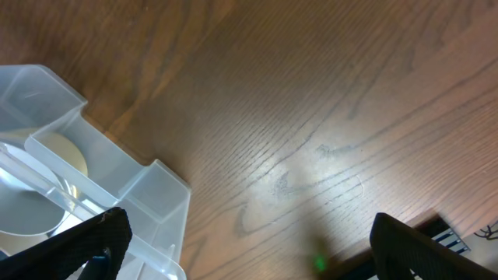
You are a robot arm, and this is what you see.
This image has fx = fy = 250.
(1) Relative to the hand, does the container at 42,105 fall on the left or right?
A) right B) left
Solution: B
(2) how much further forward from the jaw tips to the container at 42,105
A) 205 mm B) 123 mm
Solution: A
